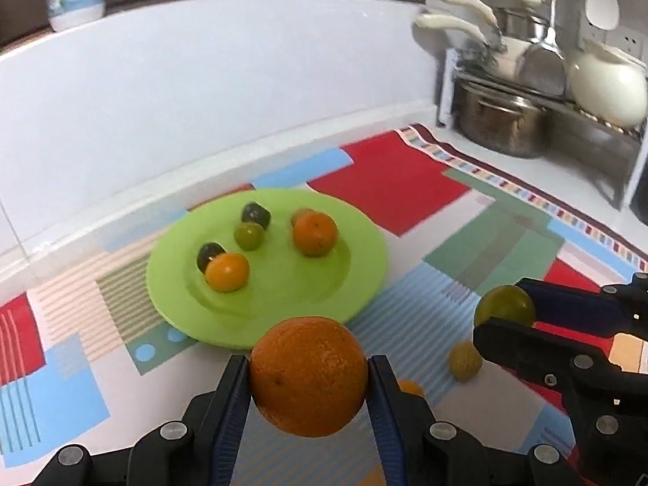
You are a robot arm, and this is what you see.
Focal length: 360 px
Check whether the width of the small orange fruit near column 229, row 271 is under 0.71 inches. (yes/no)
no
Seen from the camera, which is farther off, the green fruit near column 509, row 302 or the lime-green plate?
lime-green plate
Range to the small orange fruit near column 229, row 271 (inches)? No need to be exact. Leave out the unit.
11
